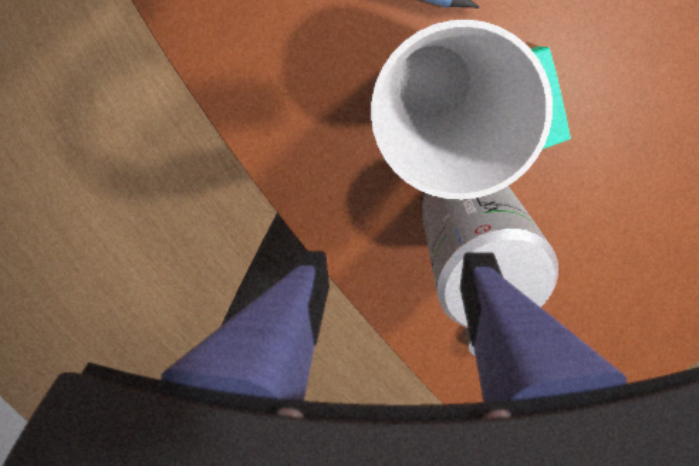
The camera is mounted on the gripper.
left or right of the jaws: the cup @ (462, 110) Easy: right.
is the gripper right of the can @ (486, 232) no
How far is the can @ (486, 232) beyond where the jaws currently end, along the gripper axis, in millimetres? 81 millimetres along the approach axis.
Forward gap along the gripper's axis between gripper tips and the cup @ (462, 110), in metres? About 0.174 metres, forward only.
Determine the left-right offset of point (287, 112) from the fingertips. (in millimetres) It's 80 millimetres to the left.
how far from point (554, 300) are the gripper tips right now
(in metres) Around 0.305 metres to point (554, 300).
